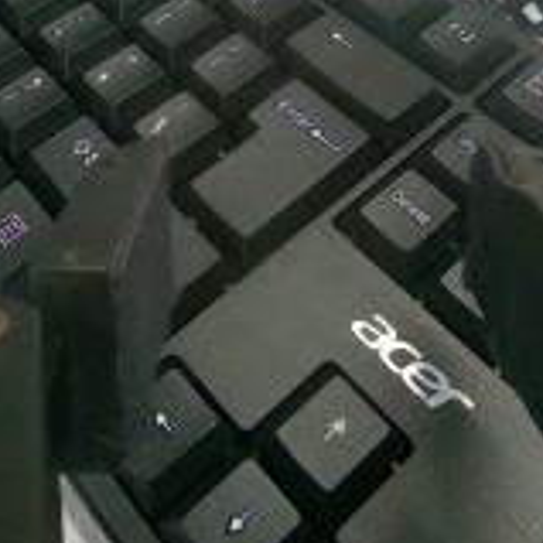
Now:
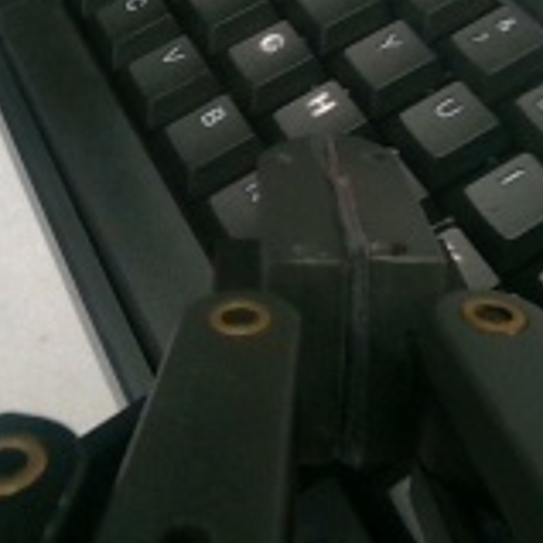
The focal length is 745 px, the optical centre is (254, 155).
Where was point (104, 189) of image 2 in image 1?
out of view
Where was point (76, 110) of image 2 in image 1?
out of view
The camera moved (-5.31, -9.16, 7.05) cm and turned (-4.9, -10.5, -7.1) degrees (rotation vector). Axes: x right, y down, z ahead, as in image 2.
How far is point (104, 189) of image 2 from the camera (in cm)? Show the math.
Match in image 1: out of view, so can't triangulate
Estimated depth ≈ 14.1 cm
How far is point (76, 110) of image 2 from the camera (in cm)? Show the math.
Match in image 1: out of view, so can't triangulate
Estimated depth ≈ 15.3 cm
